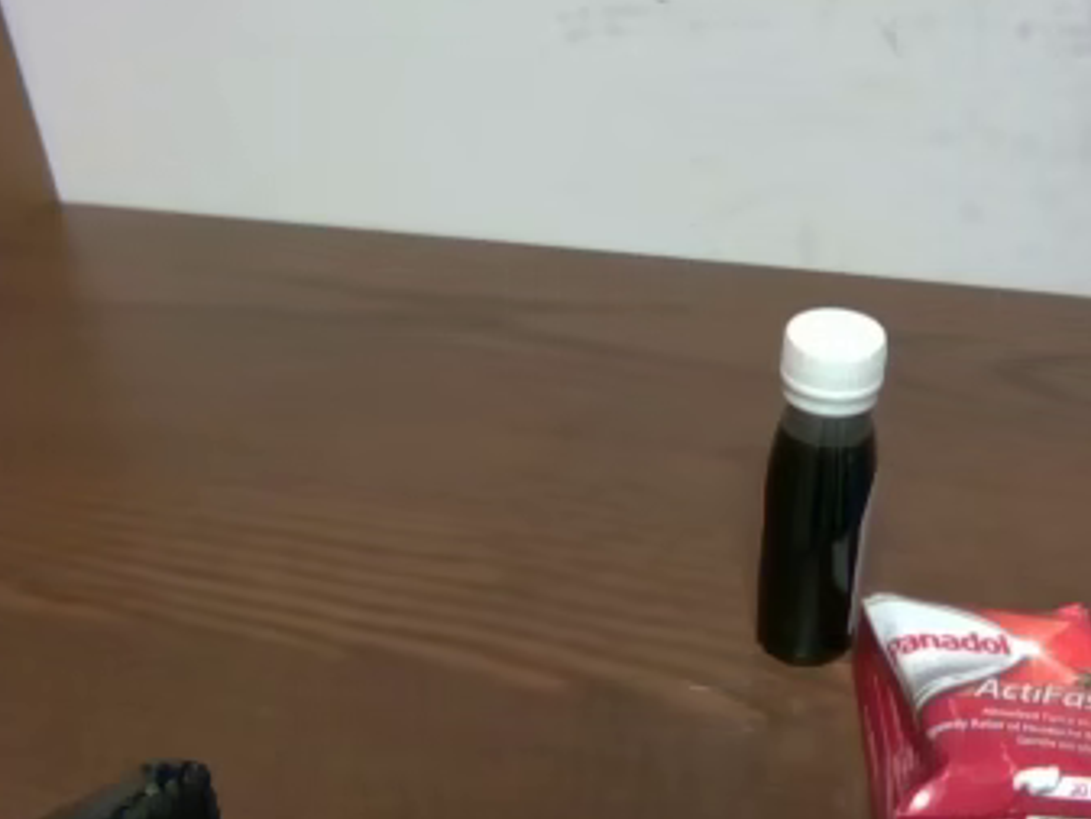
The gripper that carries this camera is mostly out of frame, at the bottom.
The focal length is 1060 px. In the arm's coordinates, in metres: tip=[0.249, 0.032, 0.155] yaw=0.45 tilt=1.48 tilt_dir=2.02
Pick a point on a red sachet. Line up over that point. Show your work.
Red sachet: pixel (998, 749)
Going straight down, the gripper lands: below the picture
Gap right in the picture: about 0.082 m
Gap up in the picture: about 0.122 m
Picture right, in the arm's axes = (cos(yaw), sin(yaw)) = (cos(0.45), sin(0.45)) = (0.900, 0.435)
Picture up, in the arm's axes = (-sin(yaw), cos(yaw)) = (-0.435, 0.900)
Move = gap right * picture right + gap up * picture up = 0.082 * (0.900, 0.435) + 0.122 * (-0.435, 0.900) = (0.021, 0.145) m
New position = tip + move = (0.249, 0.032) + (0.021, 0.145) = (0.270, 0.177) m
Distance to move = sqrt(0.021^2 + 0.145^2) = 0.147 m
Already lined up (within 0.02 m)? 0.147 >= 0.02, so no
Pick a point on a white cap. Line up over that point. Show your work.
White cap: pixel (833, 360)
Going straight down, the gripper lands: below the picture
Gap right in the picture: about 0.041 m
Gap up in the picture: about 0.200 m
Picture right, in the arm's axes = (cos(yaw), sin(yaw)) = (cos(0.45), sin(0.45)) = (0.900, 0.435)
Picture up, in the arm's axes = (-sin(yaw), cos(yaw)) = (-0.435, 0.900)
Move = gap right * picture right + gap up * picture up = 0.041 * (0.900, 0.435) + 0.200 * (-0.435, 0.900) = (-0.050, 0.198) m
New position = tip + move = (0.249, 0.032) + (-0.050, 0.198) = (0.199, 0.230) m
Distance to move = sqrt((-0.050)^2 + 0.198^2) = 0.204 m
Already lined up (within 0.02 m)? 0.204 >= 0.02, so no
